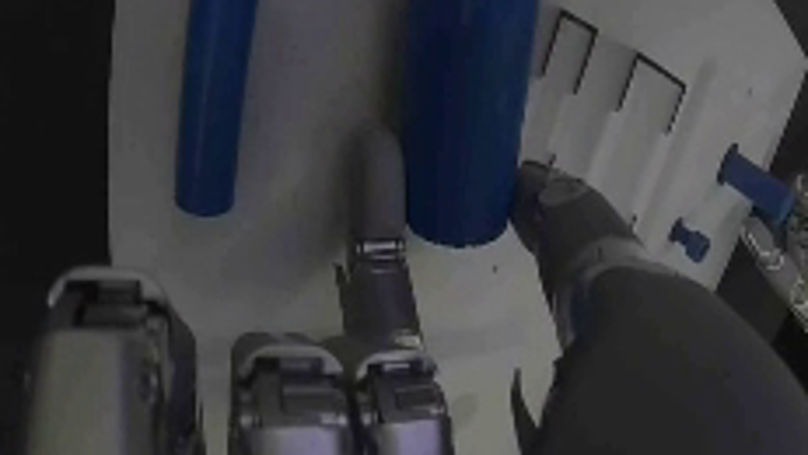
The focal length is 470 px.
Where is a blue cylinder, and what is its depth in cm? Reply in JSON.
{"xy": [470, 36], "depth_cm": 10.0}
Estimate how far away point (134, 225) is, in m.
0.10
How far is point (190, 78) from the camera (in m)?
0.08
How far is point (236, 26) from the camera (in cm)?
8.2
